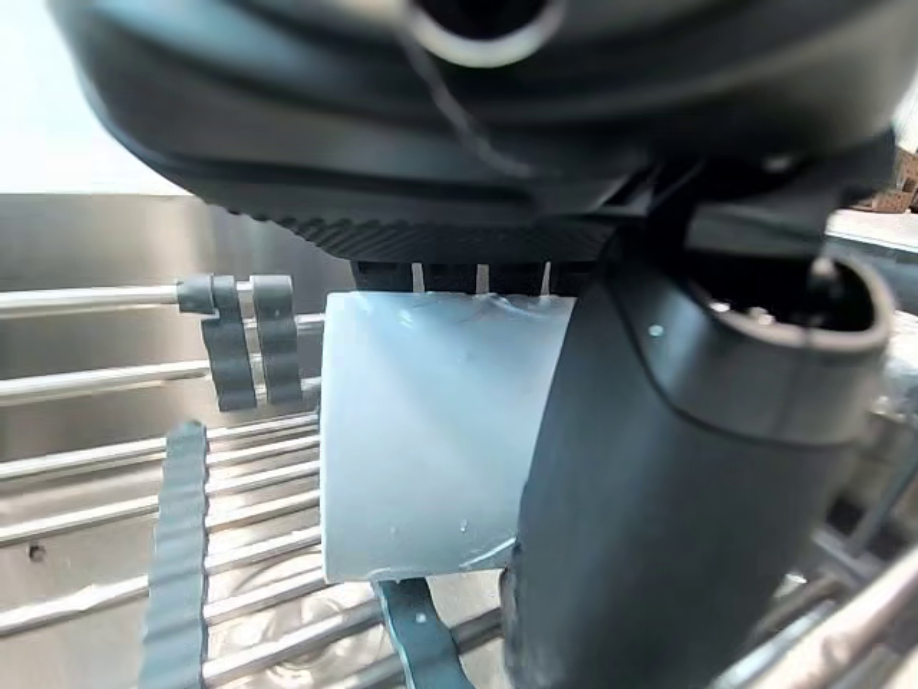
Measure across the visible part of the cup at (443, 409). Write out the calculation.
True size ≈ 5.8 cm
Edge pixels: (438, 574), (448, 294)
Apparent size = sqrt((448 - 438)^2 + (574 - 294)^2) = 280 px
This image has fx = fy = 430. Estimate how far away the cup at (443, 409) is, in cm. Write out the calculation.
Distance = focal length * true size / apparent size = 430 * 5.8 / 280 = 8.9 cm
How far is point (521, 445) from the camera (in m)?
0.089
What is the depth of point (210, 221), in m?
0.287
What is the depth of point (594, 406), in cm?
5.8
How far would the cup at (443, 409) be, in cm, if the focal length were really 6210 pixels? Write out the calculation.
Distance = focal length * true size / apparent size = 6210 * 5.8 / 280 = 128.6 cm
